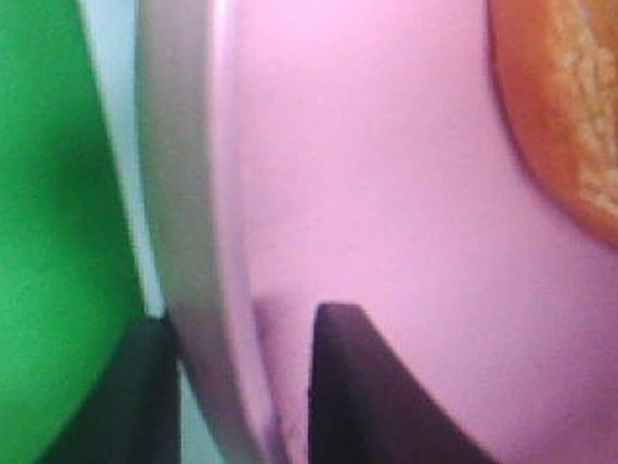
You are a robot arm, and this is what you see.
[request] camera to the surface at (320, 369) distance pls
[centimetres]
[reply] roughly 10.7 cm
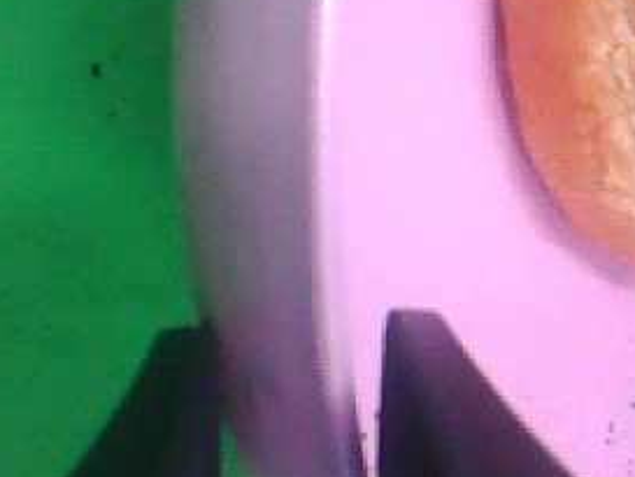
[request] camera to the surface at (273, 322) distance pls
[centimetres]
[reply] roughly 11.0 cm
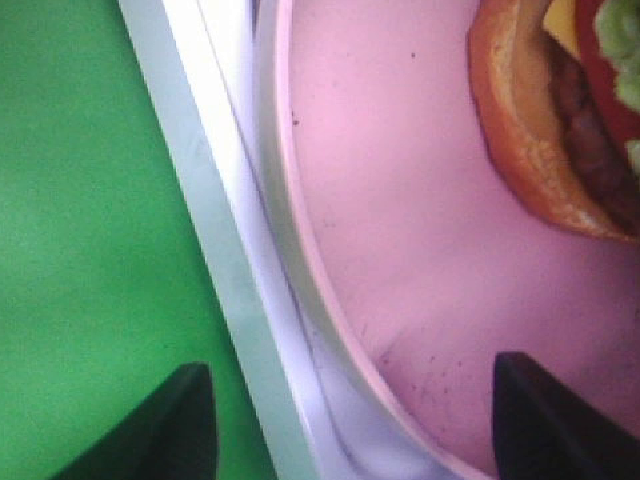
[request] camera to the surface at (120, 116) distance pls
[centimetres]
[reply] roughly 18.4 cm
